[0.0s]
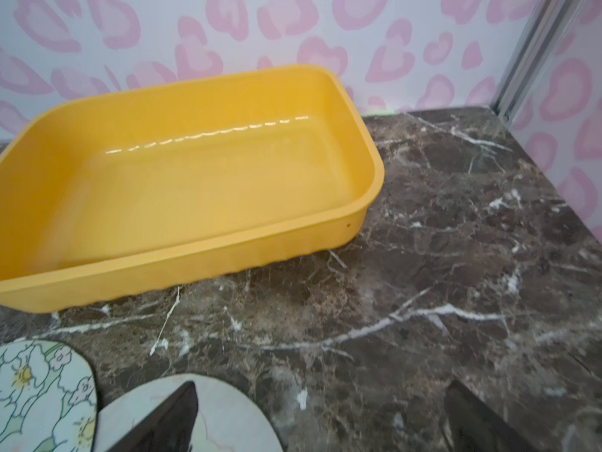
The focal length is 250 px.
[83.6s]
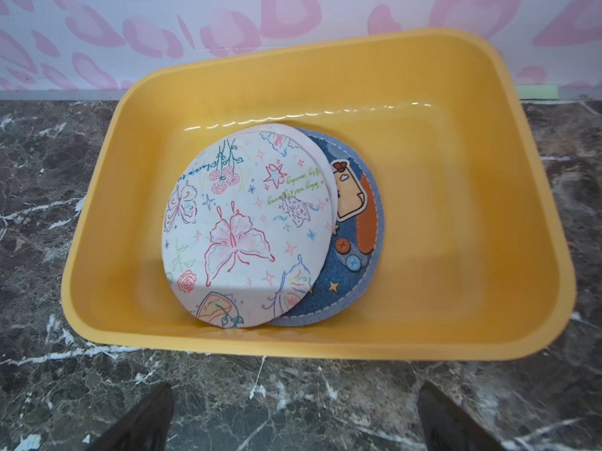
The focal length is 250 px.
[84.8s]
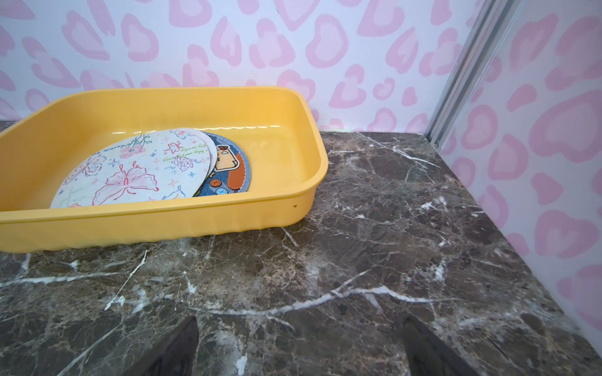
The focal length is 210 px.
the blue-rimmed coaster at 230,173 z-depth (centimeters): 28.7
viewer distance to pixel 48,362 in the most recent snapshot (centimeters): 15.7
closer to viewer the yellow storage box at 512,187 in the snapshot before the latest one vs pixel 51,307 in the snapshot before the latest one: yellow storage box at 512,187 in the snapshot before the latest one
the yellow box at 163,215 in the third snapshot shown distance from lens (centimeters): 18.4
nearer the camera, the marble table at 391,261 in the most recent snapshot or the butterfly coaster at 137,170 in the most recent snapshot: marble table
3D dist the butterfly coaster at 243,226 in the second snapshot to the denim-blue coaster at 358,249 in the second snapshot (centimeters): 10.9
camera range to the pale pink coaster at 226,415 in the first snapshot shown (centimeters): 18.4
